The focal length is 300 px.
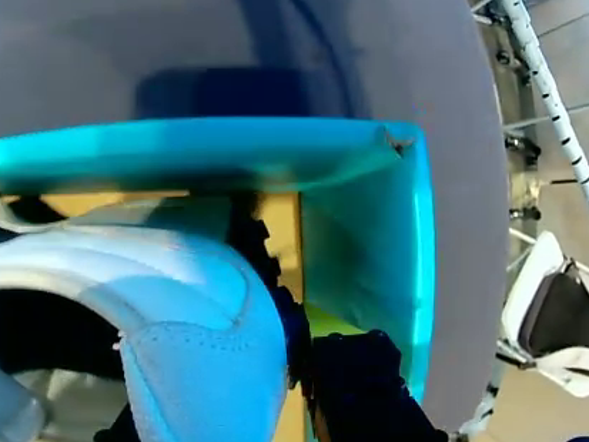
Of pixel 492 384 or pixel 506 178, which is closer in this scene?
pixel 506 178

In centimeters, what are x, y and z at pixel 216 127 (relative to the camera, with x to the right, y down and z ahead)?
(-1.9, -2.3, 7.0)

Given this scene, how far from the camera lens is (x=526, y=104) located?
4.197ft

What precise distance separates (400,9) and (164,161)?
28.1cm

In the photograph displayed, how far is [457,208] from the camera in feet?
0.83

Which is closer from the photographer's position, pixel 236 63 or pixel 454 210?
pixel 236 63

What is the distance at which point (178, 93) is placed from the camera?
194mm

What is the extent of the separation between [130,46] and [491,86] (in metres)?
0.36

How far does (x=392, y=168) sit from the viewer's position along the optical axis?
8.9 centimetres

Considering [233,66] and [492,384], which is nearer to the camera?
[233,66]

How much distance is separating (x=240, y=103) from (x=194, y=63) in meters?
0.05

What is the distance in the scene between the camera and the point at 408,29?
0.765ft

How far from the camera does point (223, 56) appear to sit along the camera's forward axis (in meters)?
0.20

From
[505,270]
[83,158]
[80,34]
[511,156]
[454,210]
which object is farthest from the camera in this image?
[511,156]

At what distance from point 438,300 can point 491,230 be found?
94mm

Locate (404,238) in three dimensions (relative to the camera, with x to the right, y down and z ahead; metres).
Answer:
(0.033, 0.006, 0.087)

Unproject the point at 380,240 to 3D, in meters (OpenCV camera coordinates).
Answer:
(0.030, 0.007, 0.102)

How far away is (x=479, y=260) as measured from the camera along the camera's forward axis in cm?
26.4

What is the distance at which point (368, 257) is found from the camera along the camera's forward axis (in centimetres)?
11.2

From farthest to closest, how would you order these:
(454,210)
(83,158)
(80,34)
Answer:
(454,210) > (80,34) > (83,158)

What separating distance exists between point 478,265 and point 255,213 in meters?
0.23

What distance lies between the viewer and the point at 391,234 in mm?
94

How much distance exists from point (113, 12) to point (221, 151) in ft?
0.74
